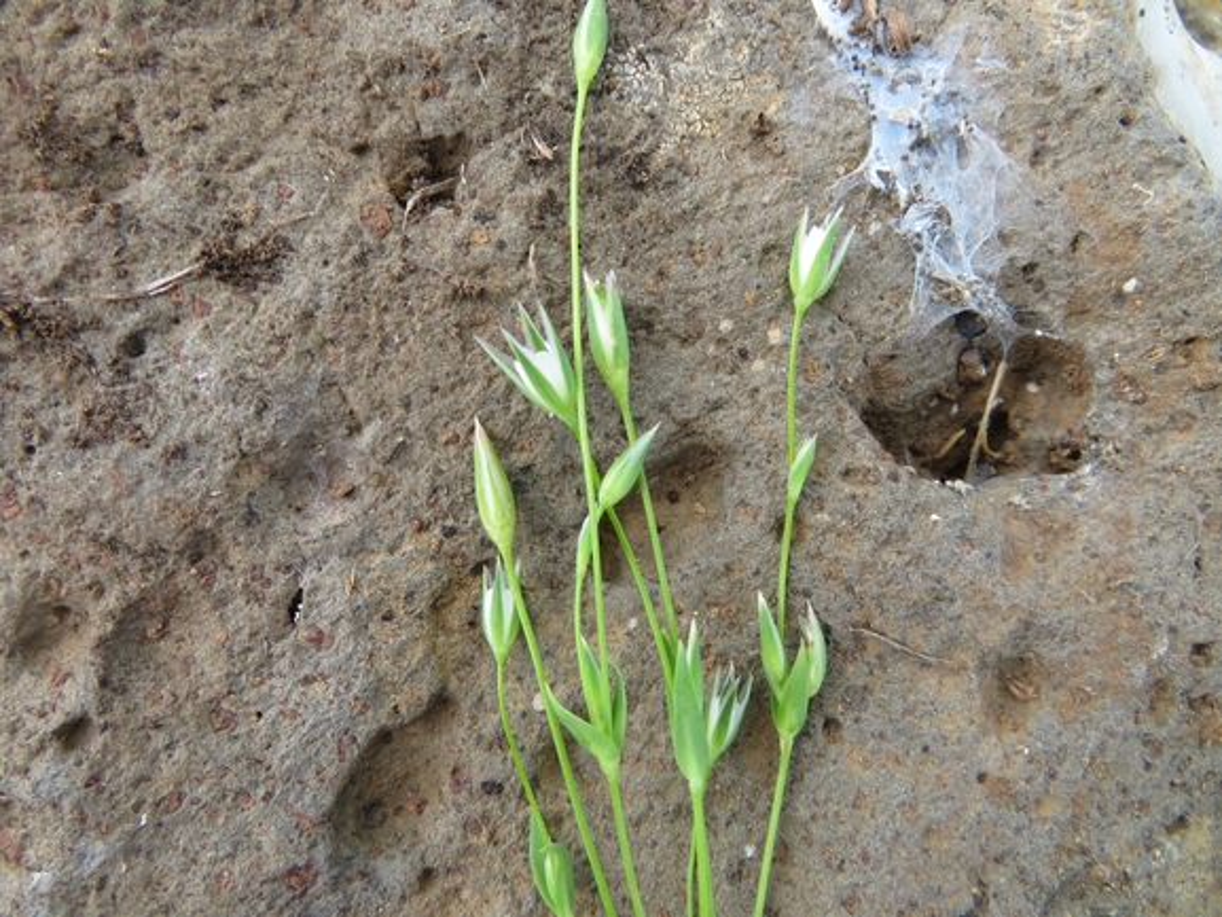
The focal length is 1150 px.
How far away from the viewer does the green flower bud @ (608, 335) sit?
Approx. 6.7 cm

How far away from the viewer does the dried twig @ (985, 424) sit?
Approx. 7.5 cm

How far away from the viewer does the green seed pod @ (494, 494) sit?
Approx. 6.5 cm

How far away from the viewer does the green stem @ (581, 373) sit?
Approx. 6.5 cm

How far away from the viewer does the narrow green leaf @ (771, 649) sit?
Approx. 6.8 cm

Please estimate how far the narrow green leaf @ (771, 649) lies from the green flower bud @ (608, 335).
Approx. 2.1 cm

